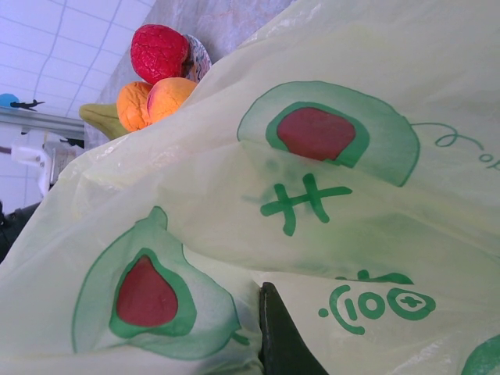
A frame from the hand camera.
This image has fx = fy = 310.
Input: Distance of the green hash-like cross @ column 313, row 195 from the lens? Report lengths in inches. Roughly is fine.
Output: 7 inches or so.
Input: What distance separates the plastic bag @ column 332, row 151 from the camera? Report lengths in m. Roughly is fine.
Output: Looks like 0.18 metres.
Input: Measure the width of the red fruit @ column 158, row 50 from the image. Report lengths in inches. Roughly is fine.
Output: Around 2 inches across.
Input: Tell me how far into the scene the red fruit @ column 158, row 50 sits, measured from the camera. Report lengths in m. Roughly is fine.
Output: Looks like 0.32 metres.
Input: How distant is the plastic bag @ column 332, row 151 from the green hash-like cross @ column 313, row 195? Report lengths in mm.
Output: My estimate is 28 millimetres.
